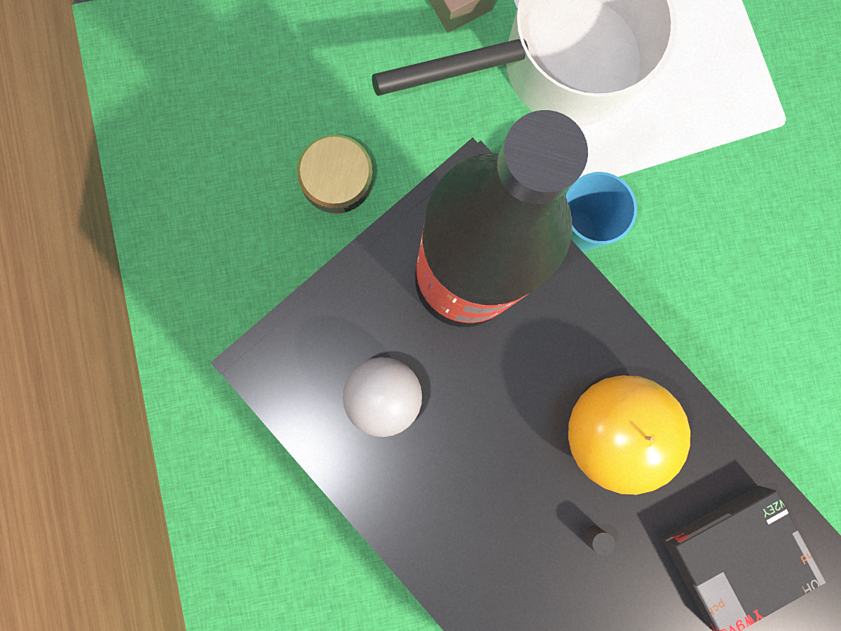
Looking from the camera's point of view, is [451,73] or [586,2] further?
[586,2]

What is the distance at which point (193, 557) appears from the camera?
0.789 meters

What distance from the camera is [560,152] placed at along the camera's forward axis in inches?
9.94

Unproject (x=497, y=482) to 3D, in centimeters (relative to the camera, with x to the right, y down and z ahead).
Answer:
(5.8, 12.5, 53.7)

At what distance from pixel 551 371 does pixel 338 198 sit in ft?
1.183

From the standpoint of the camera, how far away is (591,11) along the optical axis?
864mm

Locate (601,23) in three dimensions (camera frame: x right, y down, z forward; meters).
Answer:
(0.219, -0.353, 0.863)

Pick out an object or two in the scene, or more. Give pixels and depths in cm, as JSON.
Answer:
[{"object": "box", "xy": [743, 560], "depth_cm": 51.1}, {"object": "ball", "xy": [382, 397], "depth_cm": 48.4}]

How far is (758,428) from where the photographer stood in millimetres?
826

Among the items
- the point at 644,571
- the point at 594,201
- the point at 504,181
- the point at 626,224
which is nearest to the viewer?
the point at 504,181

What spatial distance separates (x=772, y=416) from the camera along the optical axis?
0.827 m

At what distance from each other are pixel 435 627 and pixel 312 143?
0.558 m

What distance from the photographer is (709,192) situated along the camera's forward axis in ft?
2.792

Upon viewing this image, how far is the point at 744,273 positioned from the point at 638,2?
33.8cm

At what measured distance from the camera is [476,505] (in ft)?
1.756

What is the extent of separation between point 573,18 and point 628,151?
0.572ft

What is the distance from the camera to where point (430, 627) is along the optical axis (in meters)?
0.791

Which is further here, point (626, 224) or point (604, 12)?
point (604, 12)
